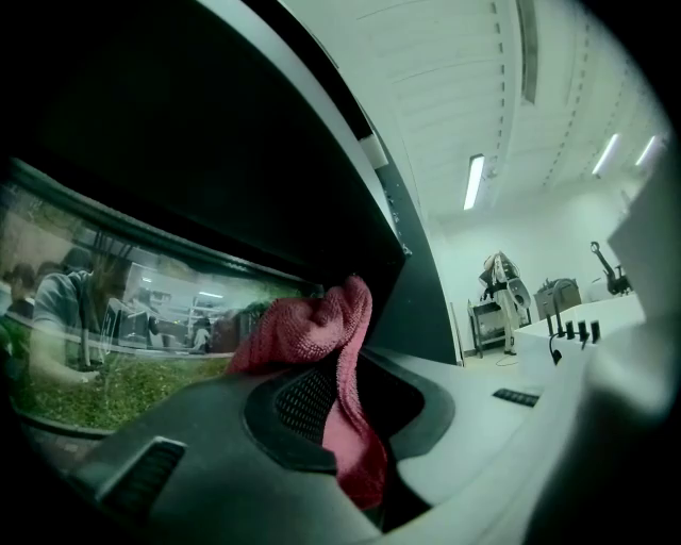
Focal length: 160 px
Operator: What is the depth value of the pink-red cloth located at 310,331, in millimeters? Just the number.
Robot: 86
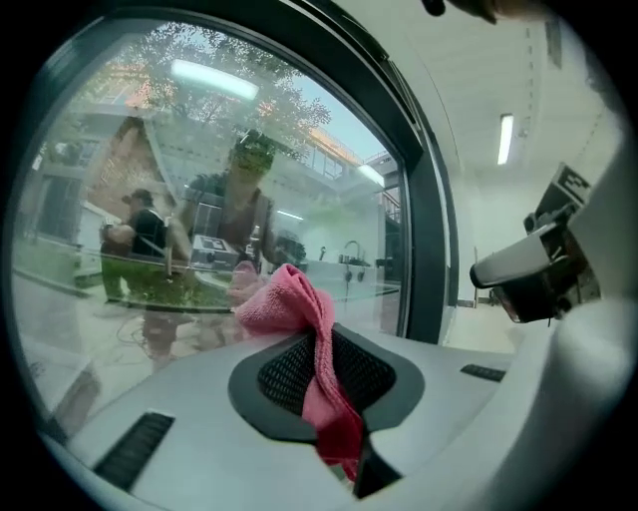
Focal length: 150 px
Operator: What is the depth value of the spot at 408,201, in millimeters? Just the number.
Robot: 431
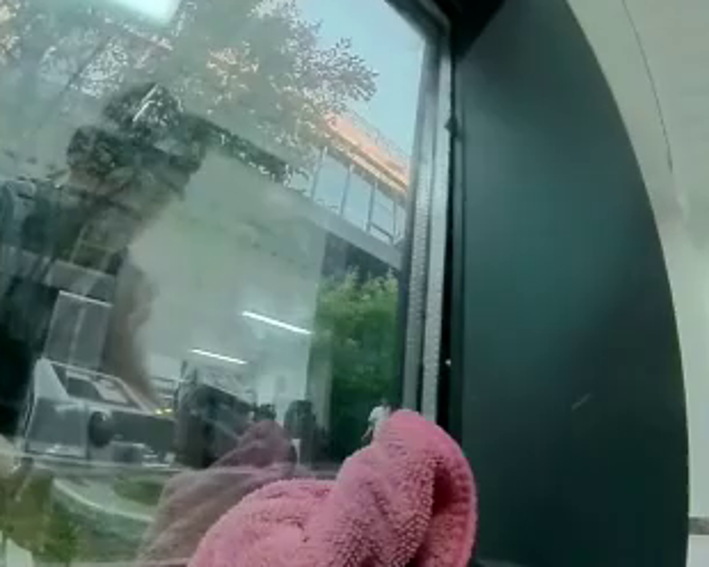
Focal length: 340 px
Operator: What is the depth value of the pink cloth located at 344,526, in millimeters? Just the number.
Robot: 76
